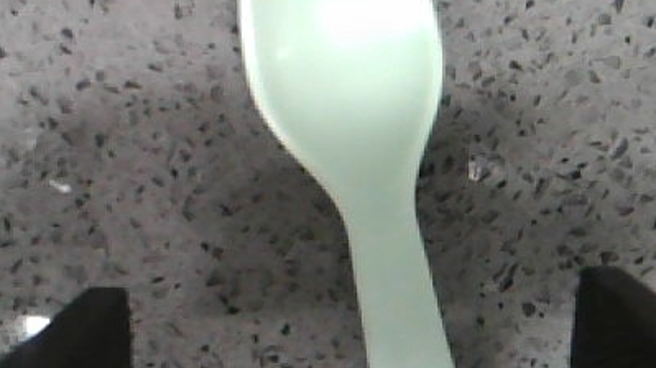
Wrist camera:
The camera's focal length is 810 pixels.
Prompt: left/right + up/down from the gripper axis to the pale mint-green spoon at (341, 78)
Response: left: 1 millimeter, up: 30 millimeters

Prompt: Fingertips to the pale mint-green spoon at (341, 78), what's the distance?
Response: 41 millimeters

